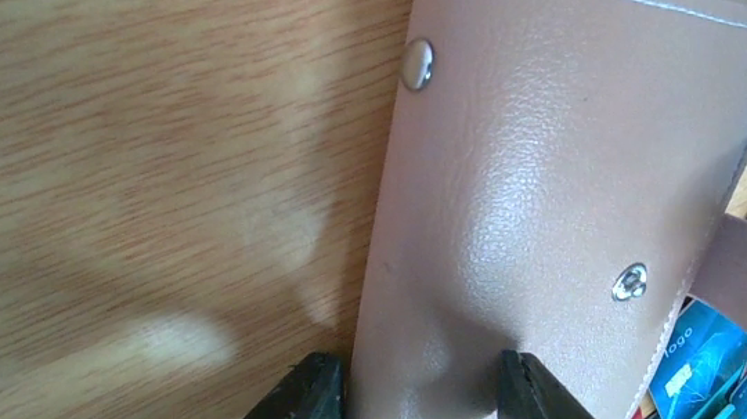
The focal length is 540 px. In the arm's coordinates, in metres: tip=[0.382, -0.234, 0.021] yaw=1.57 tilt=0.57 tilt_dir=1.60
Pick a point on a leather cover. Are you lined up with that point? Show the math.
Leather cover: pixel (573, 145)
Spot straight below the gripper: (419, 381)
Offset right in the picture ≈ 0.019 m
Offset up in the picture ≈ 0.043 m
Picture right, in the arm's axes = (cos(yaw), sin(yaw)) = (cos(1.57), sin(1.57)) = (0.001, 1.000)
Picture up, in the arm's axes = (-sin(yaw), cos(yaw)) = (-1.000, 0.001)
Move = offset right × picture right + offset up × picture up = 0.019 × (0.001, 1.000) + 0.043 × (-1.000, 0.001) = (-0.043, 0.019) m
New position = tip + move = (0.382, -0.234) + (-0.043, 0.019) = (0.339, -0.215) m
Distance to move = √((-0.043)² + 0.019²) = 0.047 m
Lined up (within 0.02 m)? 0.047 ≥ 0.02, so no
